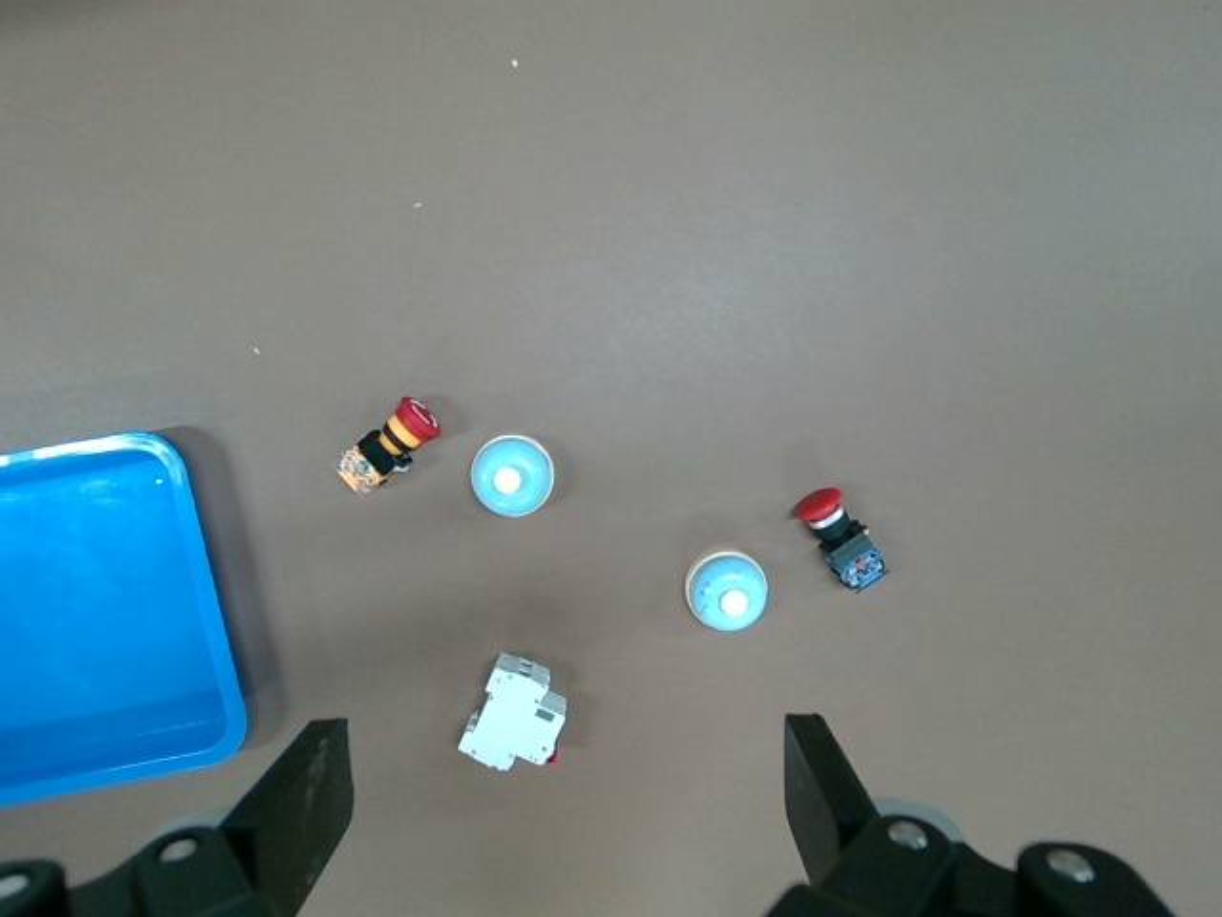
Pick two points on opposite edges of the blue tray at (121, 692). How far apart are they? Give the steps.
Real span ≈ 26.5 cm
Opposite edges: (67, 443), (127, 780)
Span in the image = √((127 - 67)² + (780 - 443)²) = 342 px
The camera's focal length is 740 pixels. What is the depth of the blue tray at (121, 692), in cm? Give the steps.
Distance = focal length · real span / span in the image = 740 · 26.5 / 342 = 57.3 cm
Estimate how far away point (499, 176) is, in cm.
55.7
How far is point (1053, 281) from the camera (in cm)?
57.6
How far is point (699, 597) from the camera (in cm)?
56.3
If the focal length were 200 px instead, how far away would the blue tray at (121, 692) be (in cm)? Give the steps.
Distance = focal length · real span / span in the image = 200 · 26.5 / 342 = 15.5 cm
